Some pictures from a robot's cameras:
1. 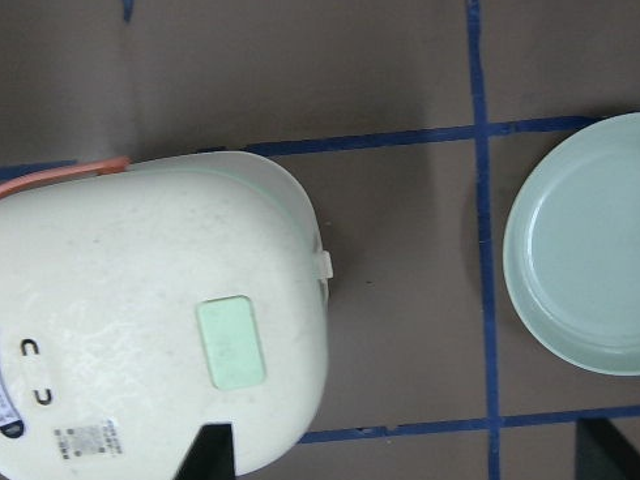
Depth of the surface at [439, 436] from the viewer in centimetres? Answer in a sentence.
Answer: I'd estimate 50.4 cm.
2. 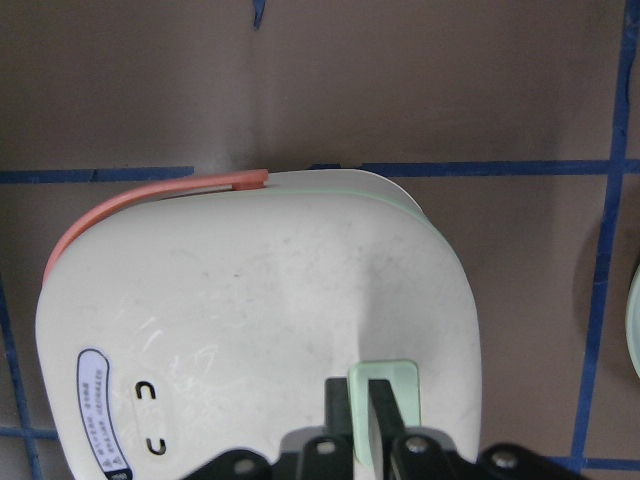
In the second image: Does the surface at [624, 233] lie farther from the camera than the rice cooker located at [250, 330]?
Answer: Yes
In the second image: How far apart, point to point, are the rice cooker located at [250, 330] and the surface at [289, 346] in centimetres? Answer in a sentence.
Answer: It's about 1.6 cm.
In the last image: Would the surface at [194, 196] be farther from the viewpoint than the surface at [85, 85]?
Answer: No
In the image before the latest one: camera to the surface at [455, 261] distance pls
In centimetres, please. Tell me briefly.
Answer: Depth: 46.7 cm.
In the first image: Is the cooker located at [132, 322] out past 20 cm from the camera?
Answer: Yes
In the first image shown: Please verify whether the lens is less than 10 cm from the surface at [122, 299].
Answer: No
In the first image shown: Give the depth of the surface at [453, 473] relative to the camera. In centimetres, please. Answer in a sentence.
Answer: I'd estimate 51.2 cm.
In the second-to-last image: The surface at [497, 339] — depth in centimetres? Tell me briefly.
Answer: Approximately 48.1 cm.
